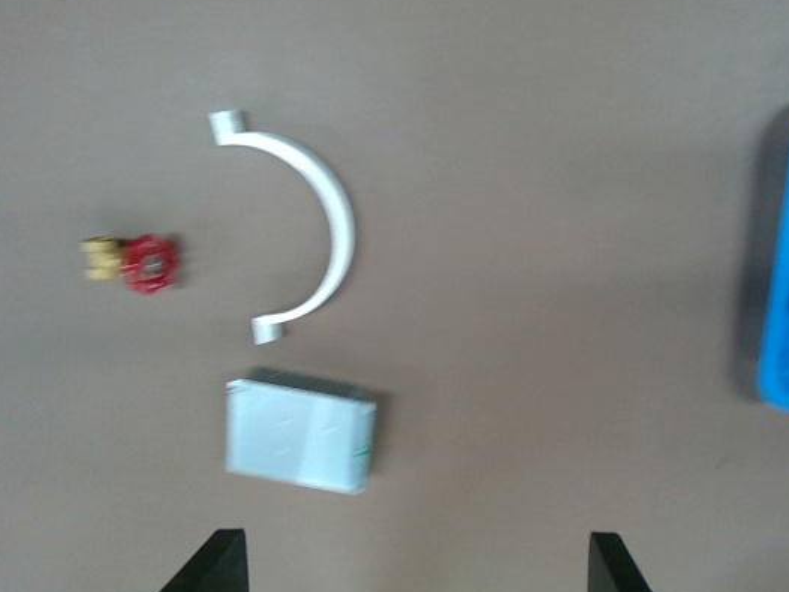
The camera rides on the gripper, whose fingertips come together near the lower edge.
The sideways correction needed to align the end effector with the white curved clip at <228, 126> is 0.172m to the left.
Looking down the gripper's axis, the fingertips are behind the white curved clip at <228, 126> by 0.319m.
